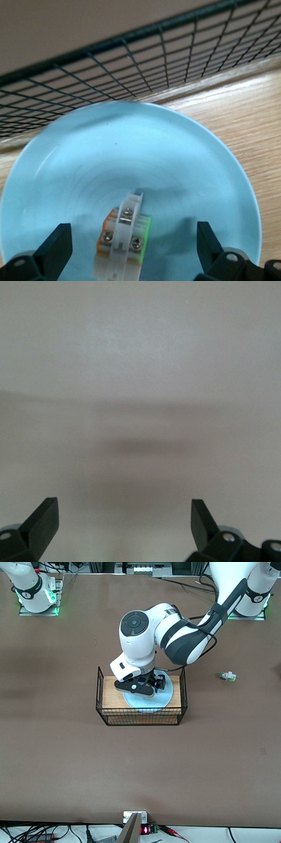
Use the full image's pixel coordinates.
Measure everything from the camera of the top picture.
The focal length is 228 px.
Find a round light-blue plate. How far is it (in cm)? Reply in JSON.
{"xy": [136, 158], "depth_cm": 18.1}
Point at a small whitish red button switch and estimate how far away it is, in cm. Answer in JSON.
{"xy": [123, 237], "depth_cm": 14.8}
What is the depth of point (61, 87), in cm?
12.3
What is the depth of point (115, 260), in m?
0.147
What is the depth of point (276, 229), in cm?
21.2
